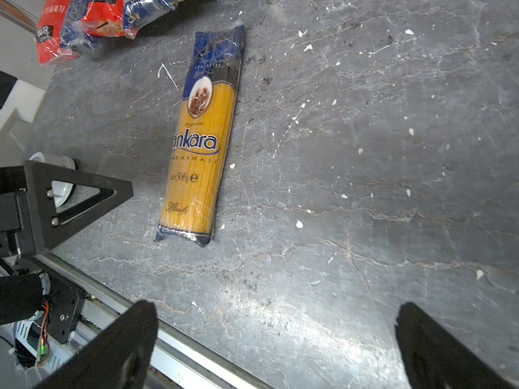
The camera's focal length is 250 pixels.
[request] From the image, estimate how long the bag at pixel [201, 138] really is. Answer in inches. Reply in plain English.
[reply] That's around 10.1 inches.
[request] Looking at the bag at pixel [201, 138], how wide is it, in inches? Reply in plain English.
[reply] That'd be about 2.8 inches.
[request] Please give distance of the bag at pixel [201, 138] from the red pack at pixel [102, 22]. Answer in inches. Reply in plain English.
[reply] The distance is about 8.2 inches.
